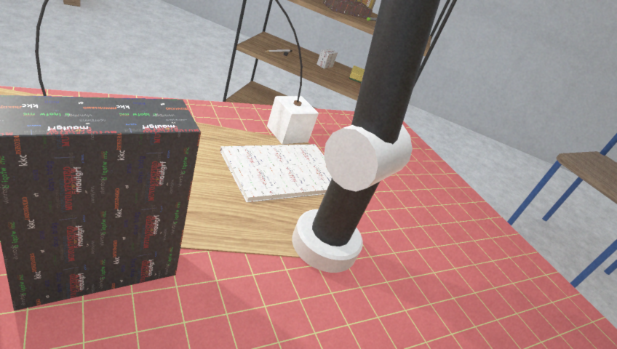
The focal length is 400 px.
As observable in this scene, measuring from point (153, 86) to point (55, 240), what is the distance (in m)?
1.89

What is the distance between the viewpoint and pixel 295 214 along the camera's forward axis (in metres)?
0.65

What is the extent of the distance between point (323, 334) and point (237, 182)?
0.29 metres

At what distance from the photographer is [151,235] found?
0.43 meters

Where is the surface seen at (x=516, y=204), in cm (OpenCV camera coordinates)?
(119.7, 17.3, 228.4)

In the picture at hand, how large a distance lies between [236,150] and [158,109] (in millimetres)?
343

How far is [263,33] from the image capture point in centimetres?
174.3

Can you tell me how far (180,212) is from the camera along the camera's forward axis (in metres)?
0.43

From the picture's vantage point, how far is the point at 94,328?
41.4 cm

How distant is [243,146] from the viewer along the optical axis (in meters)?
0.74

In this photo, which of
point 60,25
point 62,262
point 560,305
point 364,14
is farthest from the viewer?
point 60,25

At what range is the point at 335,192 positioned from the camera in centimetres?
52.4

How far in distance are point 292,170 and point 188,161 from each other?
0.35m

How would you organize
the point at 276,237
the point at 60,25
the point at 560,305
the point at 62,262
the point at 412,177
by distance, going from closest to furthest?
the point at 62,262 → the point at 276,237 → the point at 560,305 → the point at 412,177 → the point at 60,25

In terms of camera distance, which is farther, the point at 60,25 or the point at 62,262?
the point at 60,25

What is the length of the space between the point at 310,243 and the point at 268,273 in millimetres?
70

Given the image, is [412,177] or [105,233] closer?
[105,233]

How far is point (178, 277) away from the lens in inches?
19.39

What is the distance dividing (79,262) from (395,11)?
0.41 m

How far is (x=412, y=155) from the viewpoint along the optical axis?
95.4 cm

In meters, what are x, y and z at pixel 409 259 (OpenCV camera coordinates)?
(0.166, 0.140, 0.650)

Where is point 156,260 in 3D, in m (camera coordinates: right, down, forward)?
(-0.174, 0.099, 0.455)

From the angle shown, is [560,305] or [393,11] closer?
[393,11]
